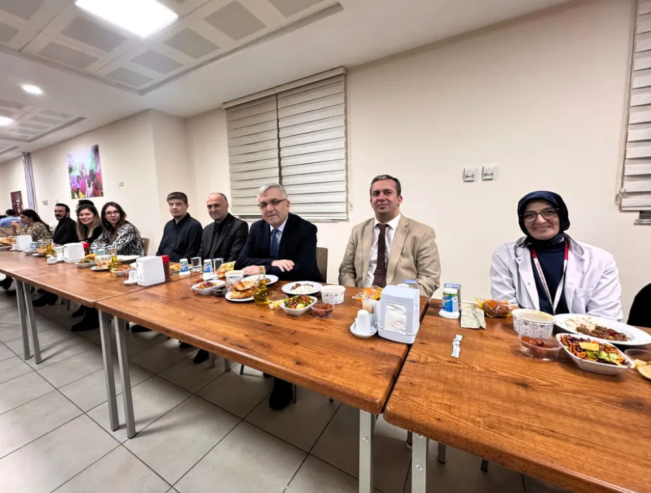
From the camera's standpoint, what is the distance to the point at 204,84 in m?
3.09

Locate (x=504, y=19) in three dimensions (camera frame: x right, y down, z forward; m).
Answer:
(1.44, -1.83, 2.11)

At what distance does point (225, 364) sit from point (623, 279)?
10.2 ft

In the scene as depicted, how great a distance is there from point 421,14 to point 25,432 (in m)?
3.74

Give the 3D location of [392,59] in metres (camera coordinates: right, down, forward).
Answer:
(0.67, -1.86, 2.59)

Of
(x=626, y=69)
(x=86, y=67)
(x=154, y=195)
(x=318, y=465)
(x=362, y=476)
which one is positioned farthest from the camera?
(x=154, y=195)

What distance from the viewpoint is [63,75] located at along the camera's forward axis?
285cm

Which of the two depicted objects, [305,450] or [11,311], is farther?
[11,311]

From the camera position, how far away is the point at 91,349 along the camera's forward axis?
229 centimetres

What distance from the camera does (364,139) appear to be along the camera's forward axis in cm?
282

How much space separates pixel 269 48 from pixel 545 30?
2254mm

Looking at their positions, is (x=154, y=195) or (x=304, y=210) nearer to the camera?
(x=304, y=210)

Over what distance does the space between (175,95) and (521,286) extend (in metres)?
4.16

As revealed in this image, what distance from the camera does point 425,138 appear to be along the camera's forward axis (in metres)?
2.53

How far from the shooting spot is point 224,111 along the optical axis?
12.3 feet

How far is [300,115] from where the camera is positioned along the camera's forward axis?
3.11 m

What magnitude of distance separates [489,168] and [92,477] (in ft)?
10.6

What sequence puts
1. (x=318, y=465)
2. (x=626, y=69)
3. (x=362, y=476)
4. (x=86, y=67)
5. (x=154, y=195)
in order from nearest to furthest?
(x=362, y=476)
(x=318, y=465)
(x=626, y=69)
(x=86, y=67)
(x=154, y=195)

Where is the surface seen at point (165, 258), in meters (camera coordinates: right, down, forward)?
(-1.04, 0.08, 1.69)

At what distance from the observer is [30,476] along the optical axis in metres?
1.20

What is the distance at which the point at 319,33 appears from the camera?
2225 mm

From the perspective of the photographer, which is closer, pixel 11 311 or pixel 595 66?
pixel 595 66

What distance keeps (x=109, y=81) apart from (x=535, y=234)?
441cm
